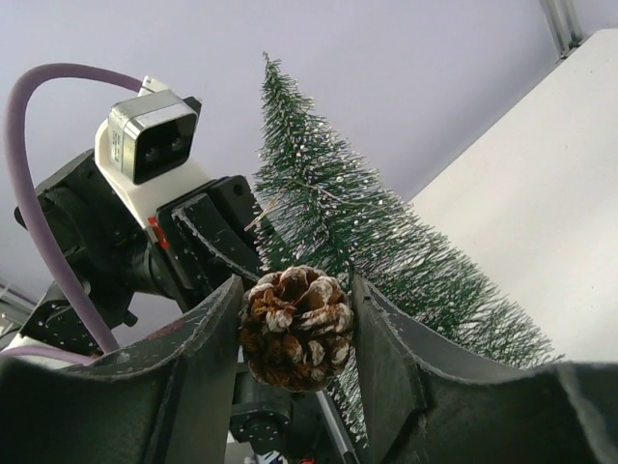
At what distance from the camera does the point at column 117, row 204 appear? It's roughly 25.9 cm from the lens.
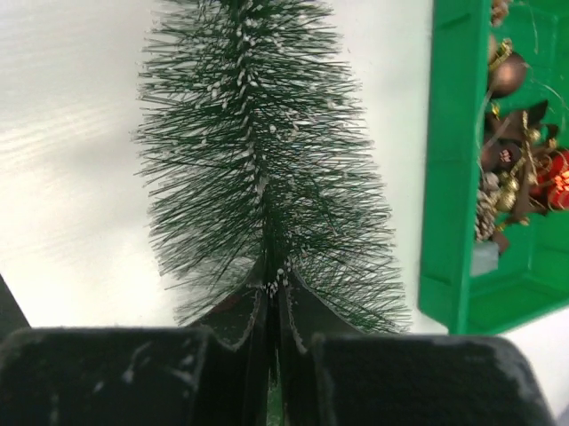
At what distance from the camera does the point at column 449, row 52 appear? It's roughly 31.8 cm from the lens.
